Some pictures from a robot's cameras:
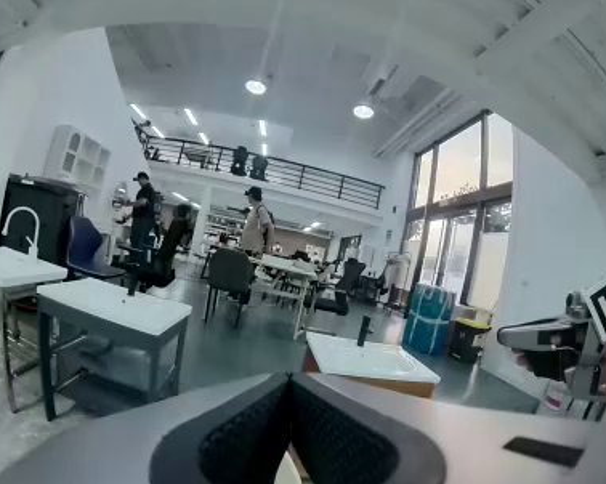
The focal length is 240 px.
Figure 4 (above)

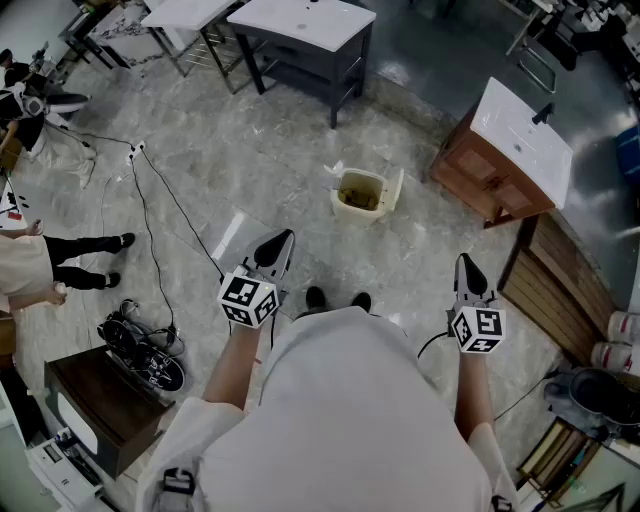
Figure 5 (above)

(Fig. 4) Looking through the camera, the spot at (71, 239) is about 1.44 meters away.
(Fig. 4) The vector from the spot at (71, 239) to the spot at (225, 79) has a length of 5.73 meters.
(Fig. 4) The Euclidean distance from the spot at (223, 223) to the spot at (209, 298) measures 4.47 meters.
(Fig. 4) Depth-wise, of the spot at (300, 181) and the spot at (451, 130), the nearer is the spot at (451, 130).
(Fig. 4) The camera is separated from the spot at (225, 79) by 5.39 meters.
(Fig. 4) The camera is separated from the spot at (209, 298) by 2.27 meters.
